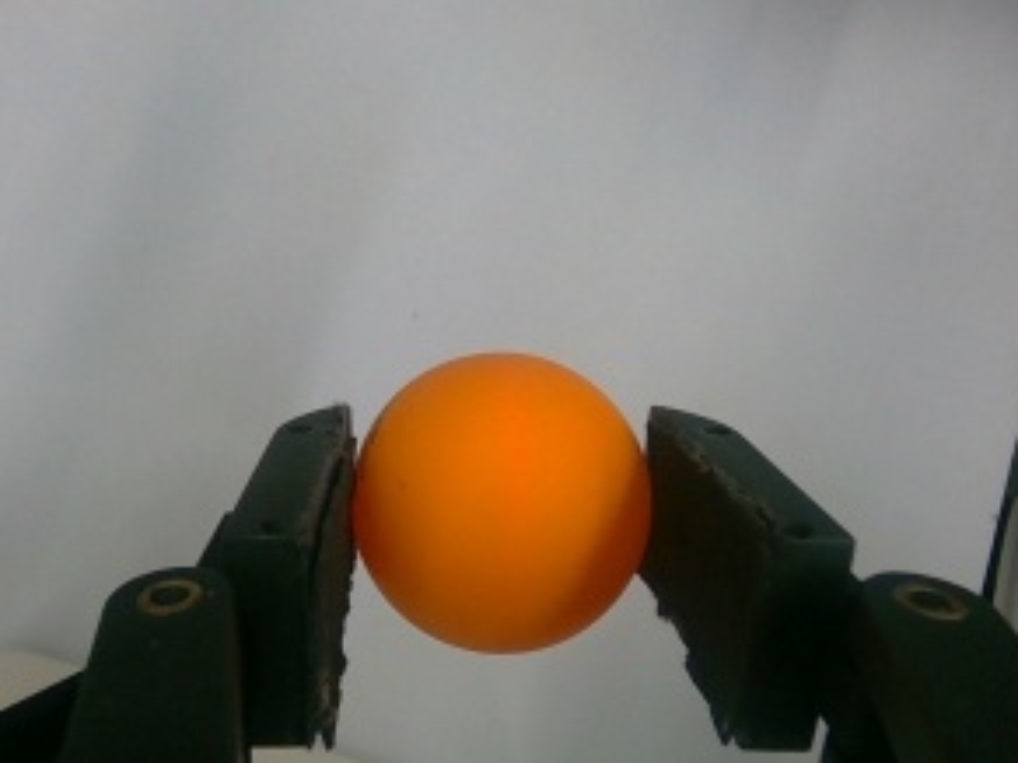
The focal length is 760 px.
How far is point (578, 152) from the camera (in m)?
0.331
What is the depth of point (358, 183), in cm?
33.1
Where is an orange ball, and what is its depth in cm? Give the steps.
Location: (502, 481)
Endpoints: (502, 355), (502, 649)
Span in pixels = 649 - 355 = 294 px
True span ~ 3.4 cm
Depth = focal length * true span / span in pixels = 760 * 3.4 / 294 = 8.8 cm
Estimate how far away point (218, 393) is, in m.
0.322
